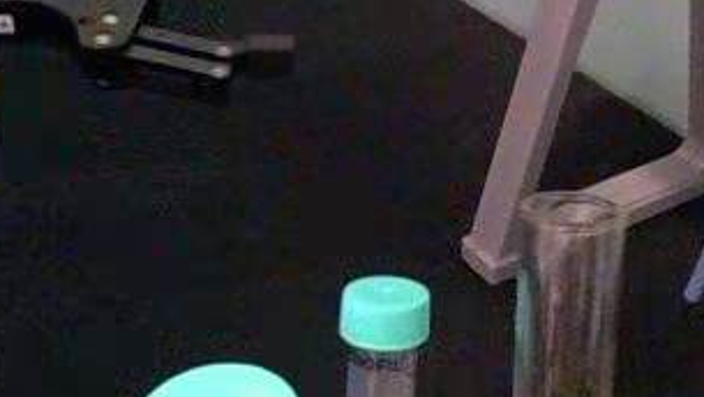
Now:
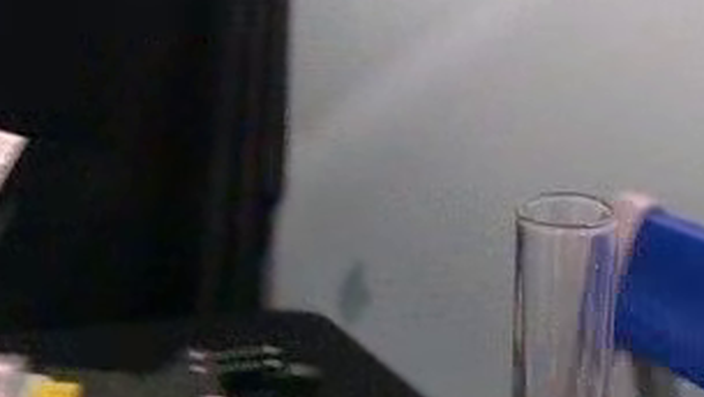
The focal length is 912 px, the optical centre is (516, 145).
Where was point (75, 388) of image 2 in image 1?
out of view
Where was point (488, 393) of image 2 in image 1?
out of view
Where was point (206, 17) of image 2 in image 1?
out of view
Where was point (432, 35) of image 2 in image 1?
out of view
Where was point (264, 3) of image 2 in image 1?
out of view
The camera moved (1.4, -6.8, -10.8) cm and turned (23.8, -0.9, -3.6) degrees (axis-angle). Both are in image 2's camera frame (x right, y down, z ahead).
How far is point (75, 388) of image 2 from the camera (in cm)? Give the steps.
In image 1: out of view, so can't triangulate
Depth ≈ 45.4 cm
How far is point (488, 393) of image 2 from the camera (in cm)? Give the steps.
In image 1: out of view, so can't triangulate
Depth ≈ 76.0 cm
